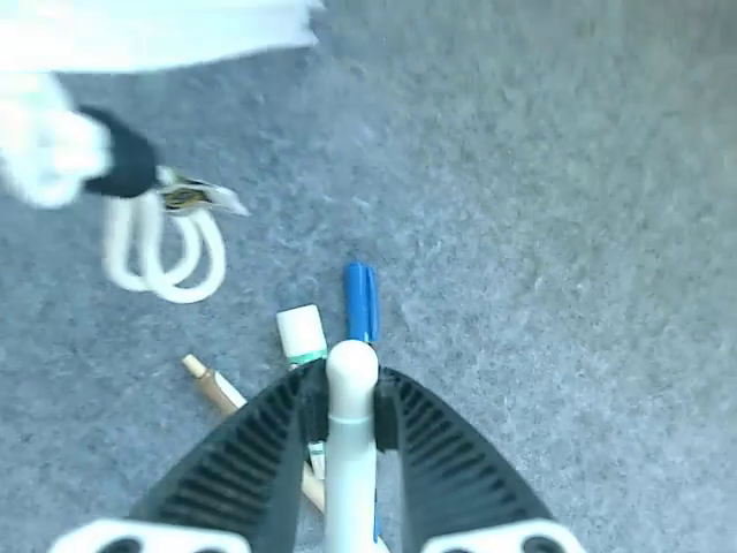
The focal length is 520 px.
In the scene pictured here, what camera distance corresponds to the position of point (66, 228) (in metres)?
0.250

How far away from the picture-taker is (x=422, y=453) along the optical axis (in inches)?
3.84

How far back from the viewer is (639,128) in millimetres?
290

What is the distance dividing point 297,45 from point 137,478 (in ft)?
0.747

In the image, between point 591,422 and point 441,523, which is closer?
point 441,523

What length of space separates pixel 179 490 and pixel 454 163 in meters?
0.225

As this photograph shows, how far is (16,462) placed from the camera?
0.242 m

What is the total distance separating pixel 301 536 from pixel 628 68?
0.997ft

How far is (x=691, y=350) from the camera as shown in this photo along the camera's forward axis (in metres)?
0.289

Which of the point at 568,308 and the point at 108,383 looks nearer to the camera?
the point at 108,383

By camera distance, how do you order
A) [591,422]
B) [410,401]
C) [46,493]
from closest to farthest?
1. [410,401]
2. [46,493]
3. [591,422]

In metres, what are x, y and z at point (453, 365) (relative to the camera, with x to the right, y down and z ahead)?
(0.037, 0.046, 0.270)

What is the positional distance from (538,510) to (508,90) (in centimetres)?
24.6

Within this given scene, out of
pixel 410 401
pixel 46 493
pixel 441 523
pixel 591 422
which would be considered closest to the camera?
pixel 441 523

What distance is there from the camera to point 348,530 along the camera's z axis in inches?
5.24

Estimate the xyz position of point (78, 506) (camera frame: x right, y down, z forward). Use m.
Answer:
(-0.143, 0.108, 0.245)

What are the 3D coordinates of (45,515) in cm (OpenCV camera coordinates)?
(-15.8, 11.2, 24.3)

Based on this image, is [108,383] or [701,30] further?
[701,30]

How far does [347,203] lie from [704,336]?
21.1 centimetres

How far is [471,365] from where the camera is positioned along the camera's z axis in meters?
0.272

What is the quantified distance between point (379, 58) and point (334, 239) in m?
0.098

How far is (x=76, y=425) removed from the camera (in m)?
0.246

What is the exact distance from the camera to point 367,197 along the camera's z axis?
0.877 feet
